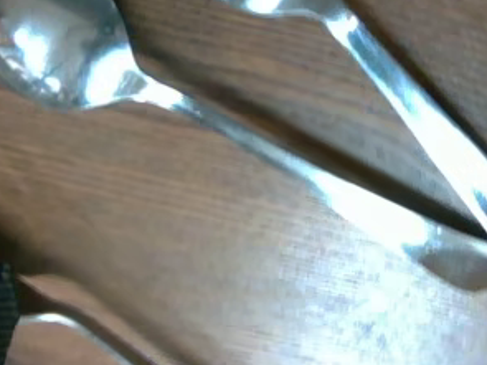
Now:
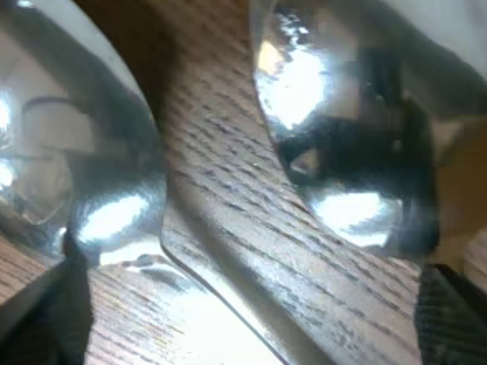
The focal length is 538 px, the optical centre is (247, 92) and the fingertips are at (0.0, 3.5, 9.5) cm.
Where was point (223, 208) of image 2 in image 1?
[187, 45]
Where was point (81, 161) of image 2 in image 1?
[87, 48]
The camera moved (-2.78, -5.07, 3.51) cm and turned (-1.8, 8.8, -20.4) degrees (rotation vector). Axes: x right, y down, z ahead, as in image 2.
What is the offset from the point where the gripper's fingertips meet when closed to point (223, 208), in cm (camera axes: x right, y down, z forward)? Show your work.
In image 1: (187, 45)
Lens distortion: small
With the camera's turn undone = (187, 45) rotated by (1.8, -8.8, 20.4) degrees = (127, -7)
Parallax in y = -7 - 208 = -215 px
Pixels from centre = -7 - 92 = -99 px
Depth = (focal length · move down - pixels from centre · move ahead) / parallax = (538 · (-5.07) - (-99) · 3.51) / (-215) = (-2727.66 - (-347.49)) / (-215) = -2380.17 / (-215) = 11.1 cm
Right of the camera = (x - centre x) · depth / focal length = (223 - 247) · 11.1 / 538 = -0.5 cm
Down from the camera = (y - centre y) · depth / focal length = (208 - 92) · 11.1 / 538 = 2.4 cm
Offset = (right, down, depth) - fingertips = (-0.5, 2.4, 11.1) - (0.0, 3.5, 9.5) = (-0.5, -1.1, 1.6) cm
Would closing now pinch that exact spot? no
